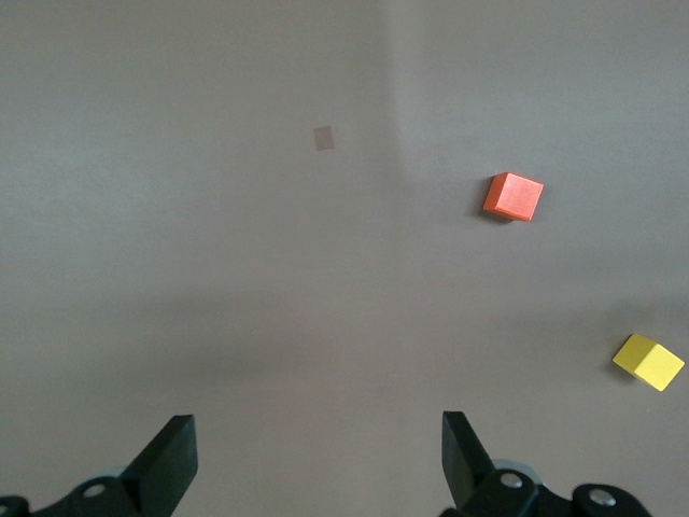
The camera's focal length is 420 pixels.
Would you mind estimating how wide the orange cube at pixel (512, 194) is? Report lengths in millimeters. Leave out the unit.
61
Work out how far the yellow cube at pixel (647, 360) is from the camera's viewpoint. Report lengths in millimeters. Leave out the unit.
550
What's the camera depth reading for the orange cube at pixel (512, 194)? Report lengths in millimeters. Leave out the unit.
517
